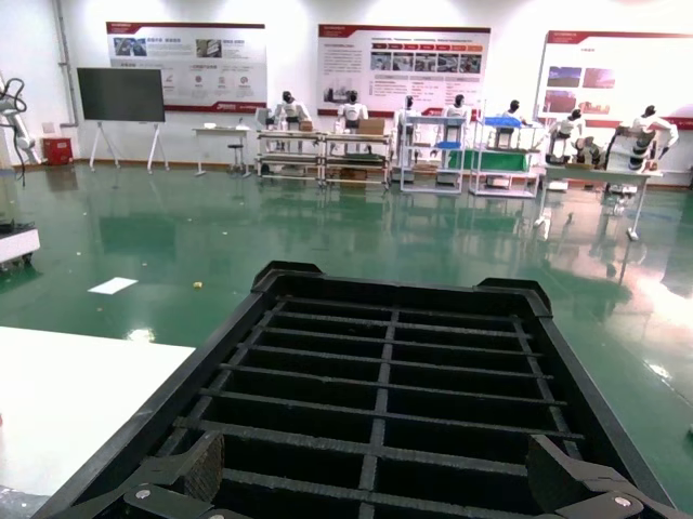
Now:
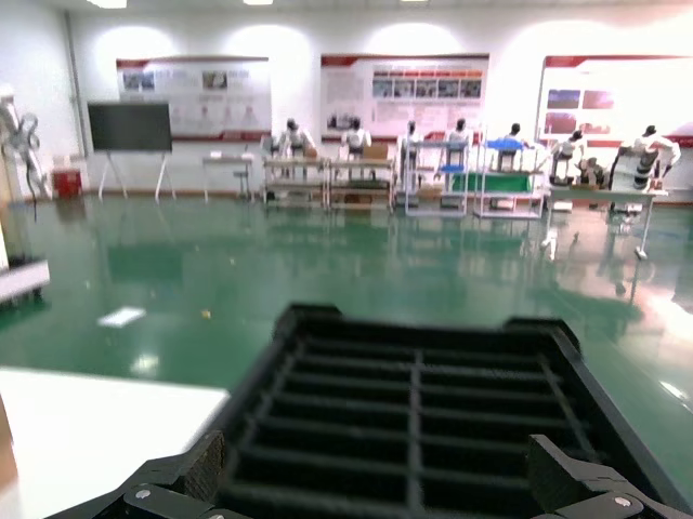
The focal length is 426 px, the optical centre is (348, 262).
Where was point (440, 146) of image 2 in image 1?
[437, 122]
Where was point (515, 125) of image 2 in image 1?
[514, 103]
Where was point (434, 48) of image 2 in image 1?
[435, 20]
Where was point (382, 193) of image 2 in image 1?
[378, 168]
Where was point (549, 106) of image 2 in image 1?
[549, 84]
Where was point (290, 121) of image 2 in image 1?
[286, 93]
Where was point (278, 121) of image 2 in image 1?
[274, 92]
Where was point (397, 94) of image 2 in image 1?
[396, 67]
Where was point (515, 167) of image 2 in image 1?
[513, 145]
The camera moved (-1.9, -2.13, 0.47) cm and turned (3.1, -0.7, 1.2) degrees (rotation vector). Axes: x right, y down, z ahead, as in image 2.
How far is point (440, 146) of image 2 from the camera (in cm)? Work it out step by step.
Same point in image 1: (437, 122)
Lens distortion: small
Corrected for the turn = (437, 122) rotated by (-3.1, 0.7, -1.2) degrees = (438, 145)
Disparity in x = 438 - 440 = -2 px, too small to triangulate
Estimated depth: about 616.4 cm
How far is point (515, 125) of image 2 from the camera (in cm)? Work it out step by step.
Same point in image 1: (514, 103)
Lens distortion: small
Corrected for the turn = (514, 103) rotated by (-3.1, 0.7, -1.2) degrees = (514, 125)
Disparity in x = 514 - 515 = -1 px, too small to triangulate
Estimated depth: about 626.4 cm
